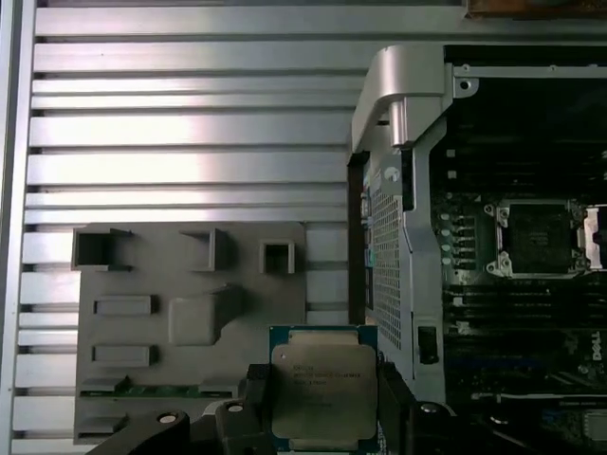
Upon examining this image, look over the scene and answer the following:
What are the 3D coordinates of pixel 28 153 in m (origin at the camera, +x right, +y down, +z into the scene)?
(-0.280, -0.081, 0.383)

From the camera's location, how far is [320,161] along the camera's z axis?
382mm

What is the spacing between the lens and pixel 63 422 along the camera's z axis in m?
0.36

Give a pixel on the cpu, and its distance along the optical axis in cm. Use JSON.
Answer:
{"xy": [323, 387], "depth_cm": 15.1}

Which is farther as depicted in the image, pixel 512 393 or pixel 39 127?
pixel 39 127

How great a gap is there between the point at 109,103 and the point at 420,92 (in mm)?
324

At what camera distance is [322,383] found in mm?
151

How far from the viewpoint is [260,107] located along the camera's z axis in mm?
387

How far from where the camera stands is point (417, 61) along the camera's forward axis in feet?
0.70

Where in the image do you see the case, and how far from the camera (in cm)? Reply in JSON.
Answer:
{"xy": [539, 236], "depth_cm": 35.2}

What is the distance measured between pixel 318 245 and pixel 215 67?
0.21m

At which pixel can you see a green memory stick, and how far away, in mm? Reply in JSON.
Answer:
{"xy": [161, 387], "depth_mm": 351}

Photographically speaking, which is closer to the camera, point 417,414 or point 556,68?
point 417,414

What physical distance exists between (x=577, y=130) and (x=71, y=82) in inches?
19.33

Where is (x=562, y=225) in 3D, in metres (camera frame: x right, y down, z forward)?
(0.247, -0.006, 0.352)

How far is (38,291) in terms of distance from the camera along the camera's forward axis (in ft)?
1.22

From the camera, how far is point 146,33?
1.294 feet

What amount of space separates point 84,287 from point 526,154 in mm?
446

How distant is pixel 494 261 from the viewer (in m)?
0.35
